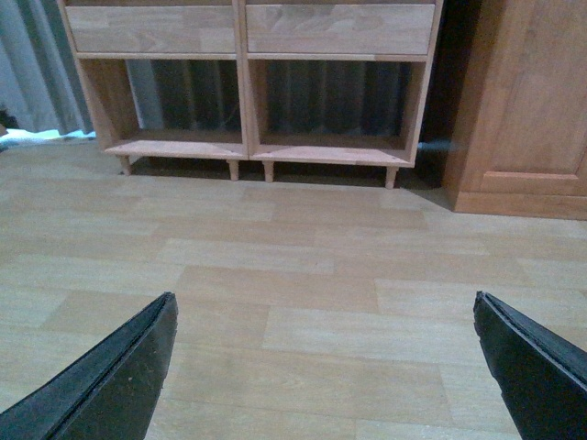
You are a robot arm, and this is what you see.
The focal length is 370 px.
For this image, determine the depth of the point at <183, 390>.
(a) 65.7 centimeters
(b) 32.4 centimeters
a
how far apart the point at <373, 417> and the shelf at <246, 86>
(a) 58.3 centimeters
(b) 102.3 centimeters
b
How far is the point at <411, 219> to the point at <62, 300>?
(a) 23.5 centimeters
(b) 98.1 centimeters
(c) 48.1 centimeters
(d) 200.4 centimeters
b
Tell me how far it is between the point at <122, 189> and the point at <183, 390>.
(a) 43.5 centimeters
(b) 21.2 centimeters
(c) 88.9 centimeters
c
